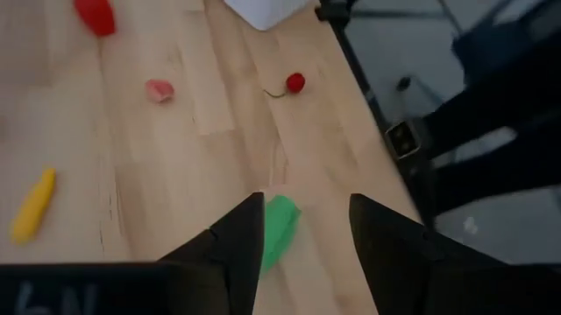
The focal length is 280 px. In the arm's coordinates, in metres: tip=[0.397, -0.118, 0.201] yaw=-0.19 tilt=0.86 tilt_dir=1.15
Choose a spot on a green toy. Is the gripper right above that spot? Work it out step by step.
Green toy: pixel (281, 210)
Going straight down, the gripper lands at: (241, 269)
Offset right in the image ≈ 0.032 m
Offset up in the image ≈ 0.053 m
Image right, in the arm's axes = (cos(yaw), sin(yaw)) = (cos(-0.19), sin(-0.19)) = (0.982, -0.189)
Image up, in the arm's axes = (-sin(yaw), cos(yaw)) = (0.189, 0.982)
Move = offset right × image right + offset up × image up = 0.032 × (0.982, -0.189) + 0.053 × (0.189, 0.982) = (0.041, 0.046) m
Target = tip + move = (0.397, -0.118) + (0.041, 0.046) = (0.438, -0.072) m
Length of the move = √(0.041² + 0.046²) = 0.062 m
Lined up (within 0.02 m)? 0.062 ≥ 0.02, so no
